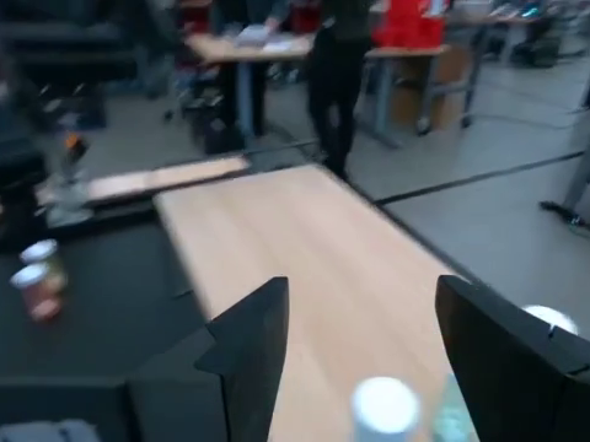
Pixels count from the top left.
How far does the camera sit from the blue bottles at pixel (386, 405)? Estimated at 6.3 in.
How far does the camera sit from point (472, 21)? Estimated at 123.2 in.
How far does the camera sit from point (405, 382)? Estimated at 9.4 in.
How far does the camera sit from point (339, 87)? Estimated at 98.5 in.
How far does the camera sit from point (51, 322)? Estimated at 18.9 in.
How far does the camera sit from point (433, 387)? Estimated at 9.3 in.
